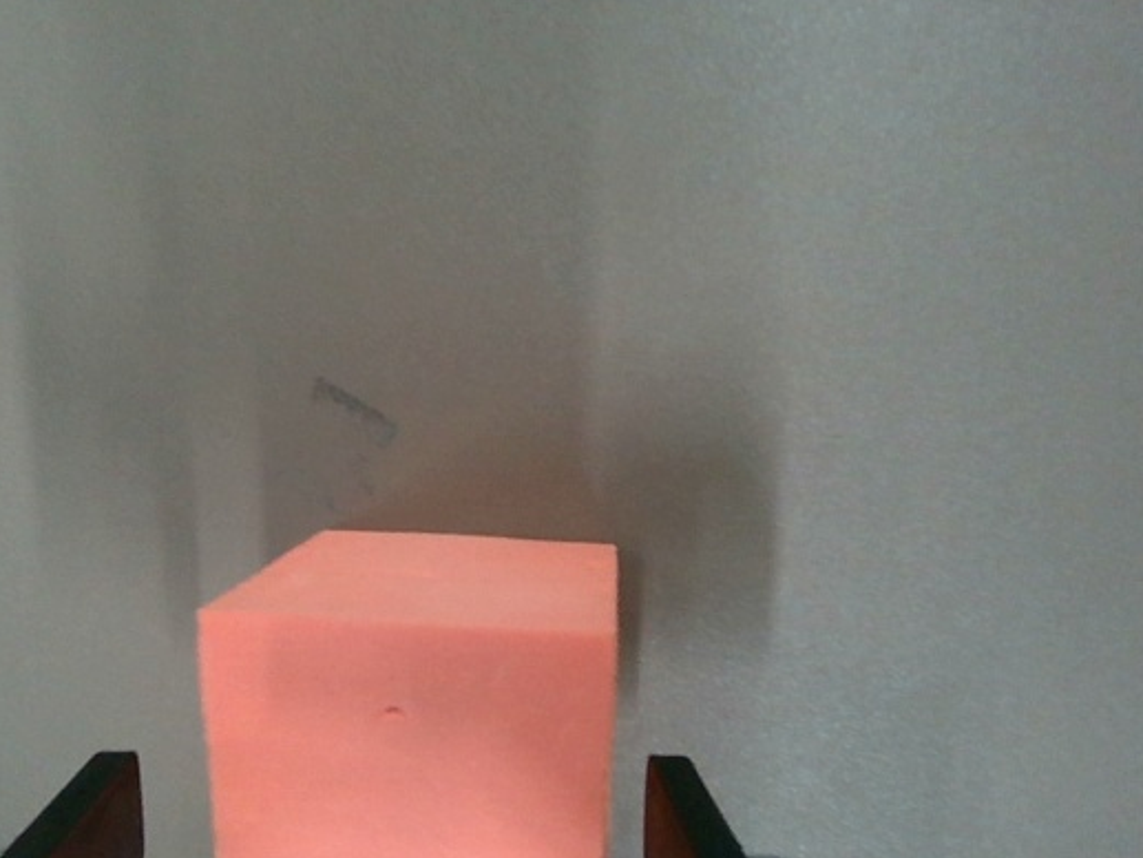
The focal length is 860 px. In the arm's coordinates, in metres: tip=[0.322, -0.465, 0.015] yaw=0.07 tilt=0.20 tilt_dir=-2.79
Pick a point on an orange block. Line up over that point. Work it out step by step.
Orange block: pixel (412, 686)
Spot straight below the gripper: (393, 804)
Error right in the image ≈ 0.013 m
Error up in the image ≈ 0.038 m
Image right, in the arm's axes = (cos(yaw), sin(yaw)) = (cos(0.07), sin(0.07)) = (0.998, 0.070)
Image up, in the arm's axes = (-sin(yaw), cos(yaw)) = (-0.070, 0.998)
Move = error right × image right + error up × image up = 0.013 × (0.998, 0.070) + 0.038 × (-0.070, 0.998) = (0.010, 0.039) m
Target = tip + move = (0.322, -0.465) + (0.010, 0.039) = (0.332, -0.426) m
Length of the move = √(0.010² + 0.039²) = 0.040 m
Lined up already (within 0.02 m)? 0.040 ≥ 0.02, so no
